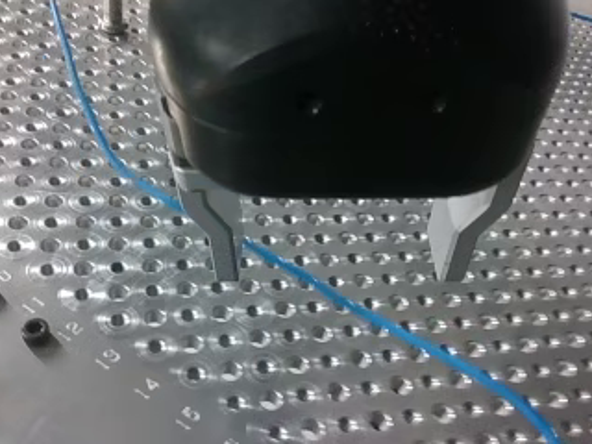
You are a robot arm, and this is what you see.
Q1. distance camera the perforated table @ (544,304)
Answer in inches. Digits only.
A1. 11

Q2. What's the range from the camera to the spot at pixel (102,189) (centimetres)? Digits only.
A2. 28

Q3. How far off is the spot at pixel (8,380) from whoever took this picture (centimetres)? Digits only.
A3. 20

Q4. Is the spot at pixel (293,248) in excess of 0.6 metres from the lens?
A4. no

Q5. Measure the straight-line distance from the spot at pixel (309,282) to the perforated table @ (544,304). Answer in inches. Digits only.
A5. 5

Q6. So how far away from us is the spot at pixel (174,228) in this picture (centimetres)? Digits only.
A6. 27

